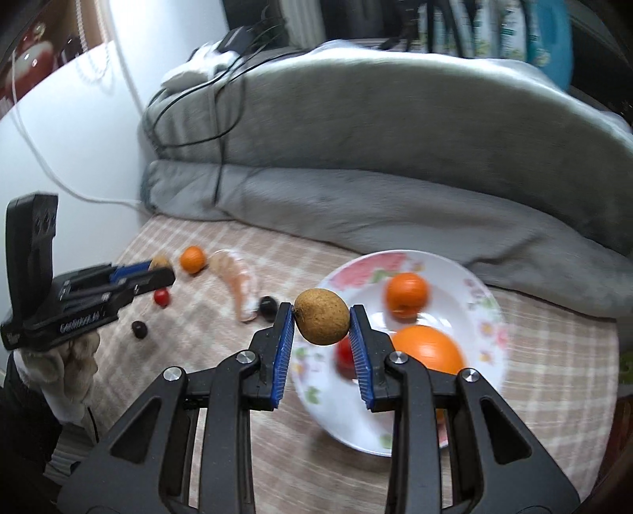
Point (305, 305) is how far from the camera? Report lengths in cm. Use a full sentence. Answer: The distance between the lens and point (305, 305) is 11.7 centimetres.
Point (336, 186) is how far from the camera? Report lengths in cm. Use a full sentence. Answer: The distance between the lens and point (336, 186) is 25.6 centimetres.
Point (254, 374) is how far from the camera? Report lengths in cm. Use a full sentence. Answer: The distance between the lens and point (254, 374) is 7.4 centimetres.
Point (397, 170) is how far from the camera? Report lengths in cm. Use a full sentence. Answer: The distance between the lens and point (397, 170) is 24.1 centimetres.
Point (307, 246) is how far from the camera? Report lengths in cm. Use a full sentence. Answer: The distance between the lens and point (307, 246) is 29.8 centimetres.
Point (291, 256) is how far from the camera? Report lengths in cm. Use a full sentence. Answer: The distance between the lens and point (291, 256) is 29.1 centimetres.
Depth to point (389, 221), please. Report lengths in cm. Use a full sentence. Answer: In this image, the depth of point (389, 221) is roughly 24.5 centimetres.
